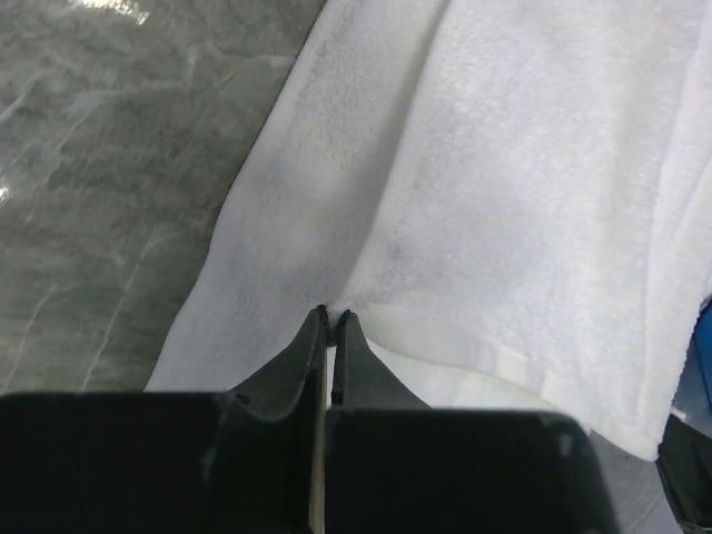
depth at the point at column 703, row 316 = 43cm
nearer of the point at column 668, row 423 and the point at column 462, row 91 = the point at column 462, row 91
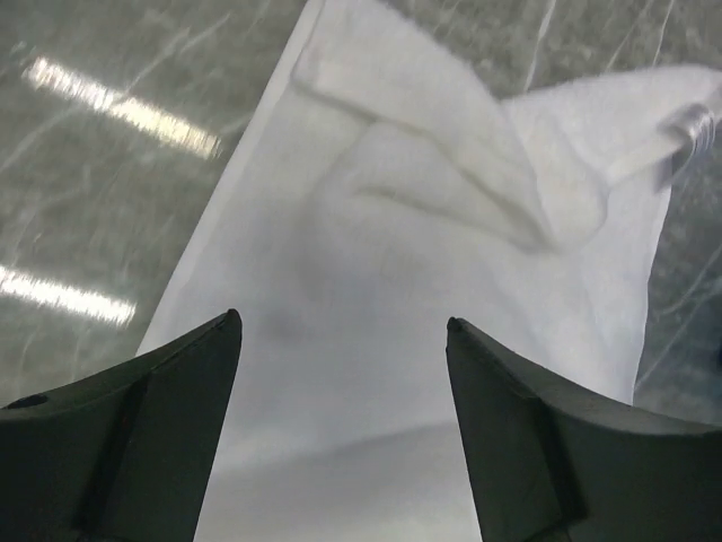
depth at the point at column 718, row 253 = 38cm
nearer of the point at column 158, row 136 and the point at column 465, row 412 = the point at column 465, row 412
